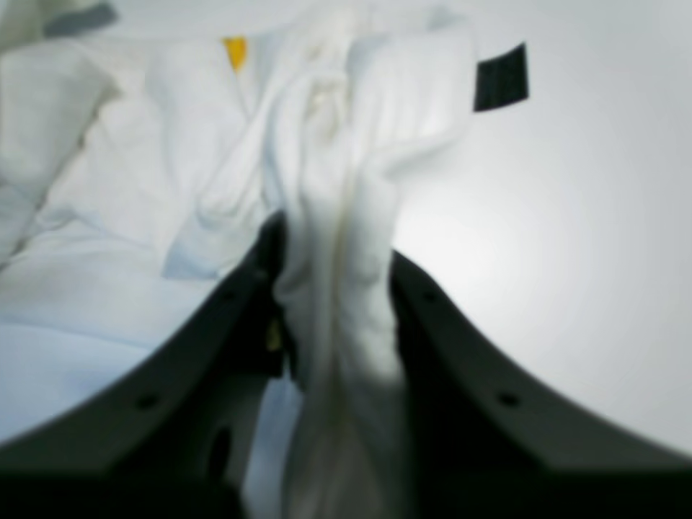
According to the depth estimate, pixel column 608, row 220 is 19.4 centimeters from the camera.
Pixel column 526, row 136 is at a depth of 19.9 centimeters.
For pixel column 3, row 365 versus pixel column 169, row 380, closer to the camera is pixel column 169, row 380.
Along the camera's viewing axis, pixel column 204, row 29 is 22.4 centimeters out.
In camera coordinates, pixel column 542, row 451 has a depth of 4.9 centimeters.
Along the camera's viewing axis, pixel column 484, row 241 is 20.0 centimeters out.
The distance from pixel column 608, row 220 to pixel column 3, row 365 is 33.9 centimeters.
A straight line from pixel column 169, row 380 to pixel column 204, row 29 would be 22.9 centimeters long.
